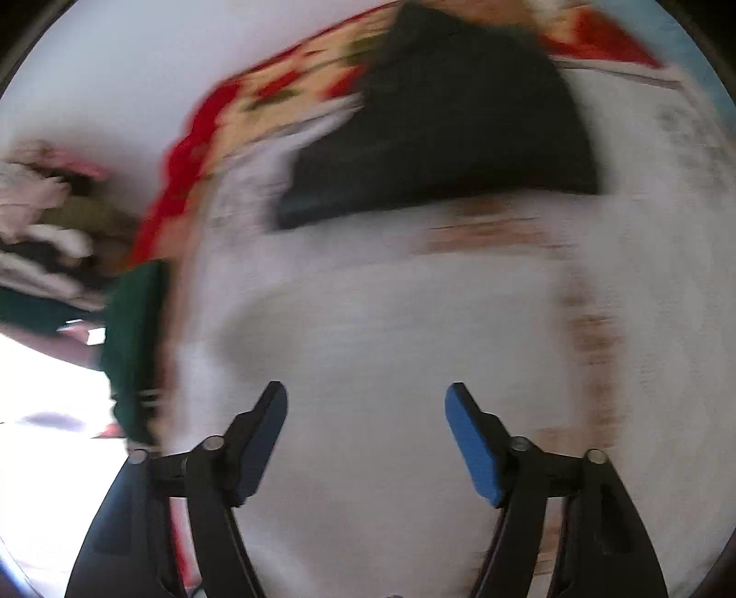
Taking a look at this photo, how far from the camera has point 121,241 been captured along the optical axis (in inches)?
46.40

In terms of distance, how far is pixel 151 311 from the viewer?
0.413m

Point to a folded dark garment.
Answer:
(451, 124)

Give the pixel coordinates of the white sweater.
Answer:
(391, 350)

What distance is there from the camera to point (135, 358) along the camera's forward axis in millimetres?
388

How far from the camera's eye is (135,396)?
378mm

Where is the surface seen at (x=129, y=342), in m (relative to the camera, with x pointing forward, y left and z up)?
(0.384, 0.417, -0.050)

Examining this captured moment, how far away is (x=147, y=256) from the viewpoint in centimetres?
50.2

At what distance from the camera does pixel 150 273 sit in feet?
1.384

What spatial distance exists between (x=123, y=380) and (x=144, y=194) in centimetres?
128.5

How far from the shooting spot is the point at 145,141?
2.453 feet

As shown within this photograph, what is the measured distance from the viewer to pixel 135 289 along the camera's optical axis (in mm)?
406

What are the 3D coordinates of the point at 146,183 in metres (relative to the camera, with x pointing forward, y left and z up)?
(1.019, 1.082, 0.653)
